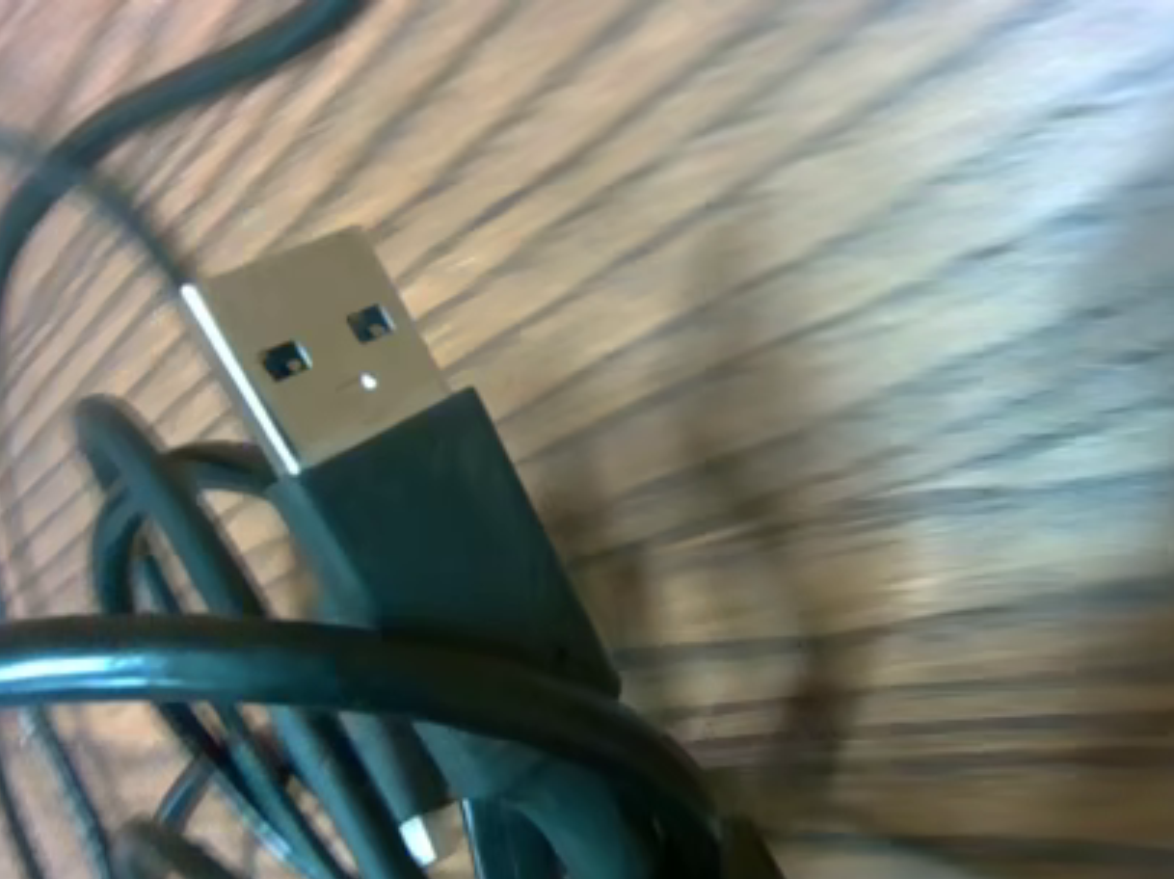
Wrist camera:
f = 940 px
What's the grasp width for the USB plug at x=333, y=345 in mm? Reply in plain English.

Looks like 16 mm.

